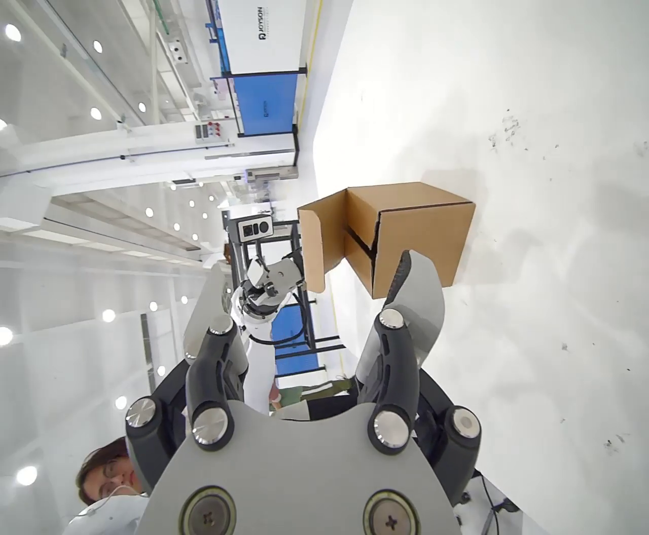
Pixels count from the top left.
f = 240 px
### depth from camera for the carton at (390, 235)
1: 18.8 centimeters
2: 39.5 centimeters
1

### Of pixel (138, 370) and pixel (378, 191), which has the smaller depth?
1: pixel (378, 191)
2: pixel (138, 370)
1

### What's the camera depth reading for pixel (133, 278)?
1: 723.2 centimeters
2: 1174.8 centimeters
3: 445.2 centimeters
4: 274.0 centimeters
3

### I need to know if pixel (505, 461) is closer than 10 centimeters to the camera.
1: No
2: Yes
1

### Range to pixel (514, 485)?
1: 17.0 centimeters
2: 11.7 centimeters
1

